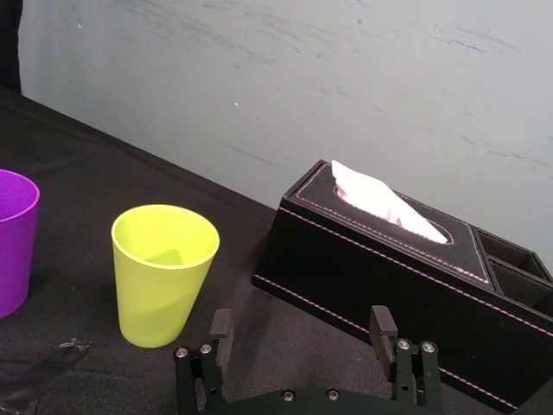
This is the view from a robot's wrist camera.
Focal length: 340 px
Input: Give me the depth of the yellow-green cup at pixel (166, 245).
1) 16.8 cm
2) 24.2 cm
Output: 2)
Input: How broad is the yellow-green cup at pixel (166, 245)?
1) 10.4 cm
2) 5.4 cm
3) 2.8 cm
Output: 2)
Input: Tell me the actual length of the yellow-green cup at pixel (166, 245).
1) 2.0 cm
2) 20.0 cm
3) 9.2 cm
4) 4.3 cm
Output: 3)
